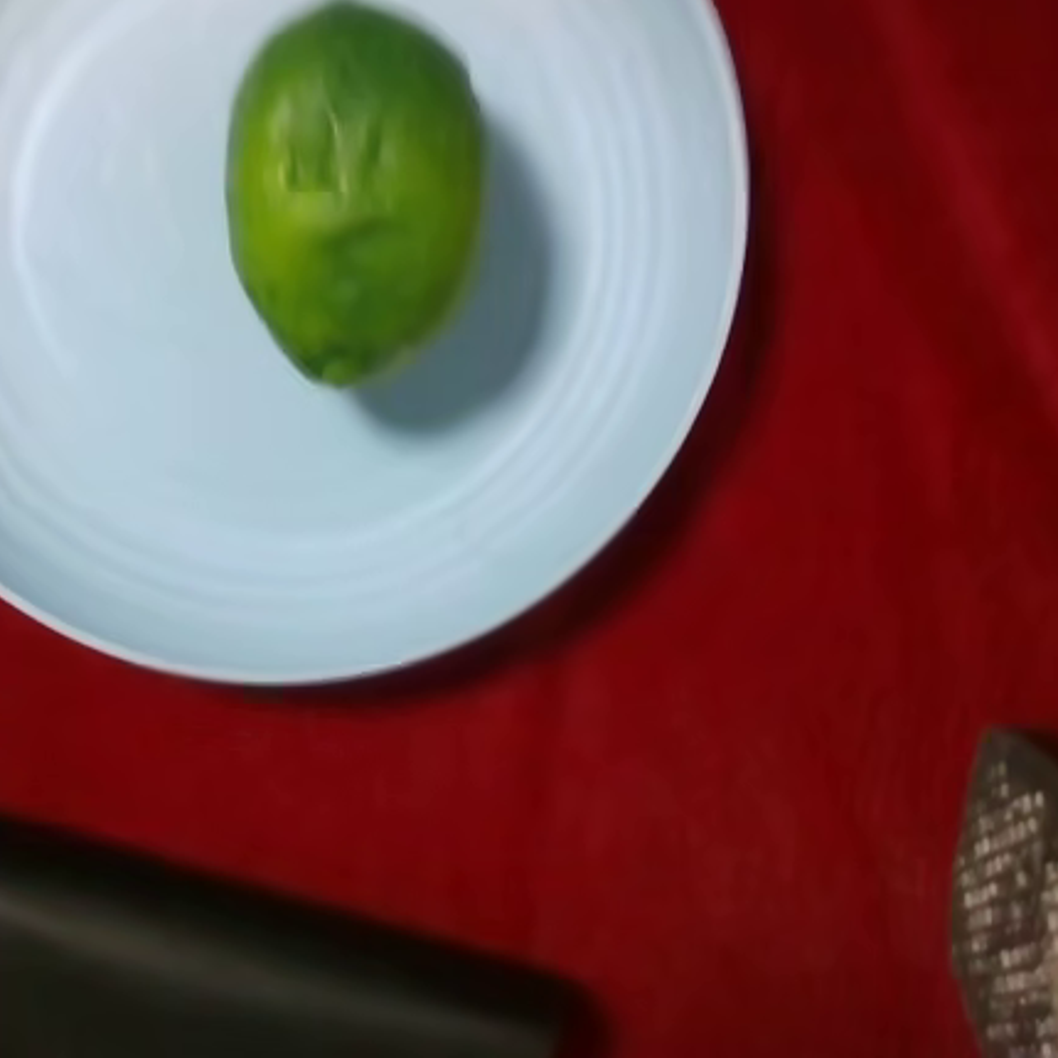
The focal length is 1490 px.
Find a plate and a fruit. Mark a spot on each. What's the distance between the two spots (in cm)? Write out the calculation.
Plate: pixel (79, 444), depth ≈ 38.2 cm
Fruit: pixel (353, 183), depth ≈ 32.1 cm
Difference in the image plane ≈ 8.8 cm
Depth difference = 38.2 - 32.1 = 6.1 cm
Straight-line distance = √(difference in the image plane² + depth difference²) = √(8.8² + 6.1²) = 10.7 cm
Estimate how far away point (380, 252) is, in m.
0.32
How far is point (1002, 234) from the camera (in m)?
0.38
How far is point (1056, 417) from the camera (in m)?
0.38
